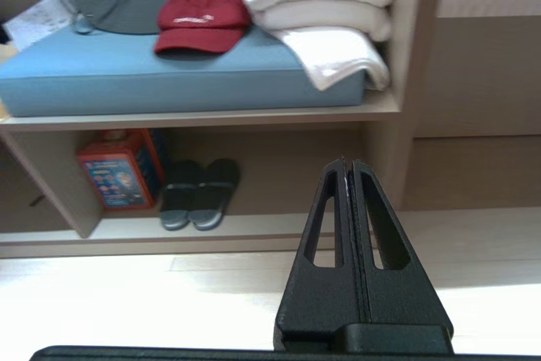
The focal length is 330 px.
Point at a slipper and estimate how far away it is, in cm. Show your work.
Position in the image: (220, 178)
Endpoints: (198, 187), (229, 201)
Apparent size = √((229 − 198)² + (201 − 187)²) = 34 px
Physical size ≈ 10.4 cm
Distance = focal length × physical size / apparent size = 330 × 10.4 / 34 = 100.9 cm
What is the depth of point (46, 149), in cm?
73.2
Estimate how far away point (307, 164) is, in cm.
107.6
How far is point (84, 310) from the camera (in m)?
0.794
